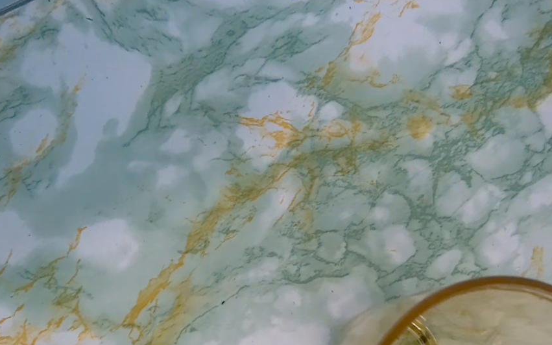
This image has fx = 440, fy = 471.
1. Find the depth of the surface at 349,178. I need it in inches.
Depth: 10.1 inches.
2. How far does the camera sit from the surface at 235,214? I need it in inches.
The surface at 235,214 sits about 9.9 inches away.
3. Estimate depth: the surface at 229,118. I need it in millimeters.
267 millimeters, roughly.
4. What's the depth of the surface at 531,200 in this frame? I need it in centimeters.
25.2 centimeters or so.
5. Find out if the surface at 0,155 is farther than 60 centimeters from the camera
No.
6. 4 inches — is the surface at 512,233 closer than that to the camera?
No.
